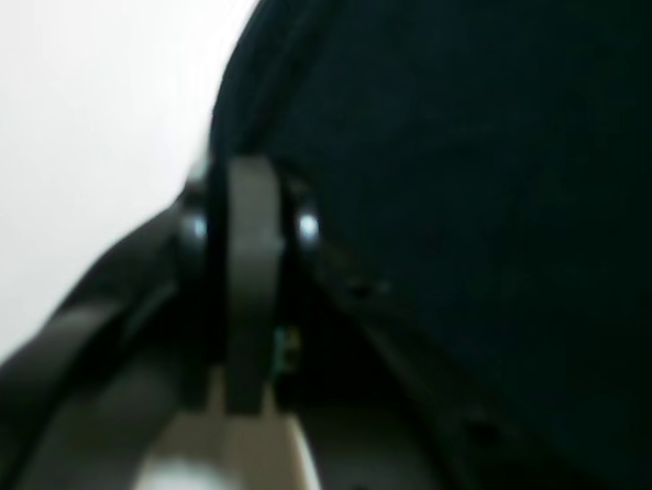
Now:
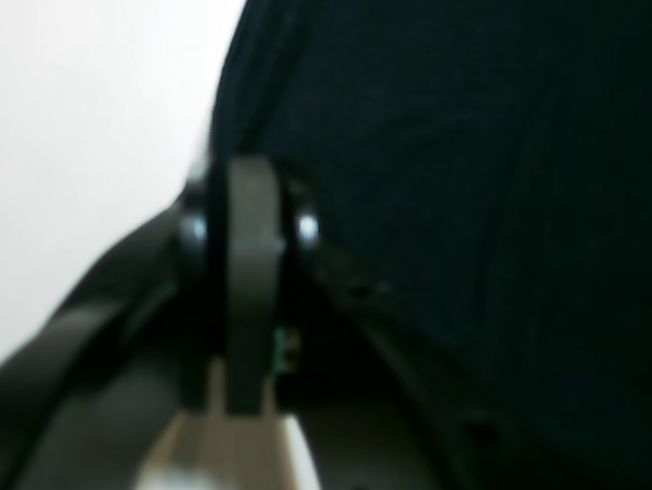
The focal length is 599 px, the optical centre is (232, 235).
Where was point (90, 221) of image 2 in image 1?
[101, 240]
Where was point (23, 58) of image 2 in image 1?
[31, 63]
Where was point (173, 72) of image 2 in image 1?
[192, 80]
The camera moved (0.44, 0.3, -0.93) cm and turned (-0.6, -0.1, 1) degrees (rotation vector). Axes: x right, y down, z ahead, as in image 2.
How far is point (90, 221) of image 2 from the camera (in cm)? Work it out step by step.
In image 1: (101, 240)
Lens distortion: small
Corrected for the turn = (101, 240) rotated by (0.6, 0.1, -1) degrees = (102, 236)
Parallax in y = 236 − 221 = 15 px
Pixels from centre = 236 − 235 = 1 px
Depth = (focal length × move down − pixels from centre × move ahead) ÷ parallax = (599 × 0.3 − 1 × (-0.93)) ÷ 15 = (179.7 − (-0.93)) ÷ 15 = 180.63 ÷ 15 = 12.0 cm
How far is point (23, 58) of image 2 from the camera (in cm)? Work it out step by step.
In image 1: (31, 63)
Lens distortion: small
Corrected for the turn = (31, 63) rotated by (0.6, 0.1, -1) degrees = (29, 60)
Parallax in x = 29 − 23 = 6 px, too small to triangulate
Depth by eye ≈ 13.3 cm
